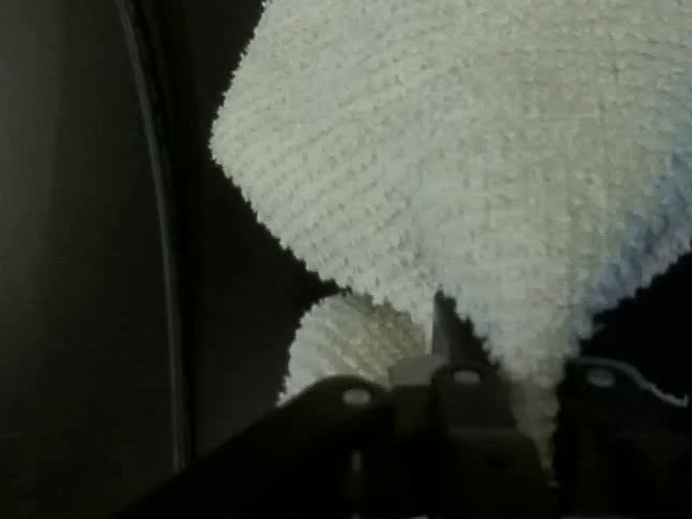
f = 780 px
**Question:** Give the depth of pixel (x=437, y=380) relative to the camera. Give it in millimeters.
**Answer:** In camera coordinates, pixel (x=437, y=380) has a depth of 128 millimeters.

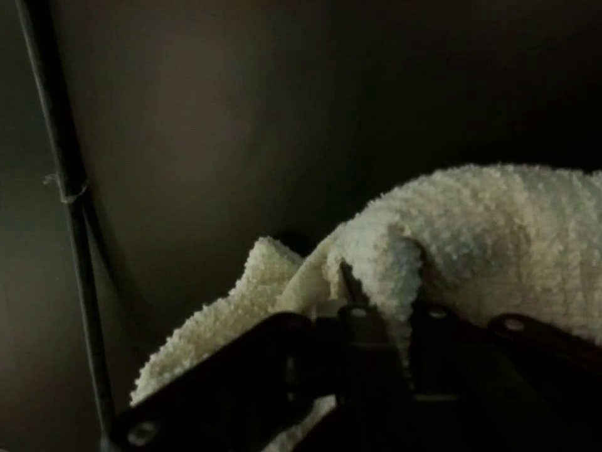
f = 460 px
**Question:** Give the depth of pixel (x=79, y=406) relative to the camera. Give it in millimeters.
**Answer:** In camera coordinates, pixel (x=79, y=406) has a depth of 306 millimeters.

